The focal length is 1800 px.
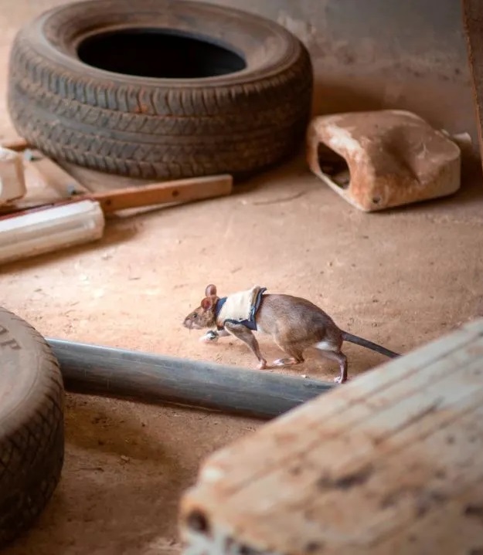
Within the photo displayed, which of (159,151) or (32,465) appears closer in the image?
(32,465)

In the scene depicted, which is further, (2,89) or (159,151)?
(2,89)

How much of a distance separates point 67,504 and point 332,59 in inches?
207

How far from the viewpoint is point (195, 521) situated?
8.02 feet

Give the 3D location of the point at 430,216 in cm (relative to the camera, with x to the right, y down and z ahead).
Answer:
(80, -26, 758)

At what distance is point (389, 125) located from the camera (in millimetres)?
7863

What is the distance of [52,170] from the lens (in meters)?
7.71

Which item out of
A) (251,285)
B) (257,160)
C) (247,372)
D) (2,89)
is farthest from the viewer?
(2,89)

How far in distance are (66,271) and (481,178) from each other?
2.46m

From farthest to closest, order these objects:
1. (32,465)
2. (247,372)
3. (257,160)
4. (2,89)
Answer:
(2,89) > (257,160) > (247,372) > (32,465)

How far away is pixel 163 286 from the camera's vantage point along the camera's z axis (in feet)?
21.0

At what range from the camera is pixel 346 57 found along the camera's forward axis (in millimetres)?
9250

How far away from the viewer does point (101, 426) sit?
500 centimetres

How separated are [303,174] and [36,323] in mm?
2617

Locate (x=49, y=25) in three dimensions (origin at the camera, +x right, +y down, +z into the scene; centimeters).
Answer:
(-88, -116, 826)

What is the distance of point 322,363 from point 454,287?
102 cm

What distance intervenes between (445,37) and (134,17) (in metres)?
1.53

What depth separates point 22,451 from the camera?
153 inches

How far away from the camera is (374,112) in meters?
8.23

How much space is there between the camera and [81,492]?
4500mm

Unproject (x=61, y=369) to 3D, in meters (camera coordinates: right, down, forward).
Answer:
(-0.51, 0.26, 5.10)

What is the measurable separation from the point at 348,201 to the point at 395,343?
6.48 feet

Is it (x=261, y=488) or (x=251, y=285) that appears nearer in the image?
(x=261, y=488)
